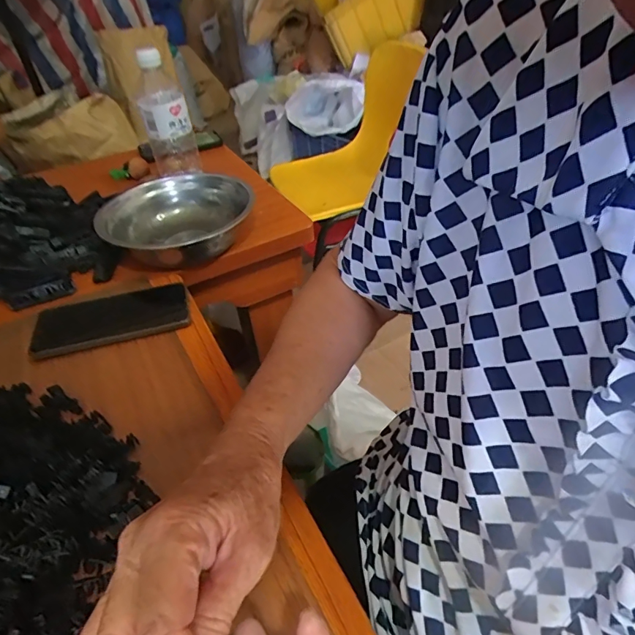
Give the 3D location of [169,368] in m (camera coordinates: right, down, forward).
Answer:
(-0.152, 0.052, 0.455)

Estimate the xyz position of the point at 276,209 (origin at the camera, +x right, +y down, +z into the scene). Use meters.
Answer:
(-0.065, -0.169, 0.694)

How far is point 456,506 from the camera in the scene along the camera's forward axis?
277 millimetres

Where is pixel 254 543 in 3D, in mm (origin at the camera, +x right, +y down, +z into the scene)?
(-29, 106, 208)

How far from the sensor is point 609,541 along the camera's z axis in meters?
0.207

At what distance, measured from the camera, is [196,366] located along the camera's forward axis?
456 millimetres

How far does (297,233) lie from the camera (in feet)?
2.123

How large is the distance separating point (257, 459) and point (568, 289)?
0.579 ft

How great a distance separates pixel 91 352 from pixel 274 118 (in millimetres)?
1865

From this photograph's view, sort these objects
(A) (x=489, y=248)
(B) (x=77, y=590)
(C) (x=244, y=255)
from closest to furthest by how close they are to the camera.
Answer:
1. (A) (x=489, y=248)
2. (B) (x=77, y=590)
3. (C) (x=244, y=255)

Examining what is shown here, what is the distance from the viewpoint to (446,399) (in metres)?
0.278

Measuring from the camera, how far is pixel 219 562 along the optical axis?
0.661 feet

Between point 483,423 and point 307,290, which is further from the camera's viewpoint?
point 307,290

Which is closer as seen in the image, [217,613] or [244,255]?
[217,613]

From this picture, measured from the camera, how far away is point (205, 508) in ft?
0.657

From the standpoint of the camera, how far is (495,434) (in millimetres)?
243

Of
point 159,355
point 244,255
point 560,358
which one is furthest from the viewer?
point 244,255

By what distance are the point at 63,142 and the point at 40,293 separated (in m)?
0.804

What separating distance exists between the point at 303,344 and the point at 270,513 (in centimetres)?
13.4

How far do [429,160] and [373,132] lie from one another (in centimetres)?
111.1

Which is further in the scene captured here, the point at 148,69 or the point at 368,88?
the point at 368,88

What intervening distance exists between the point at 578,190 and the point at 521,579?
0.641 ft

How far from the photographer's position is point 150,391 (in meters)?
0.434
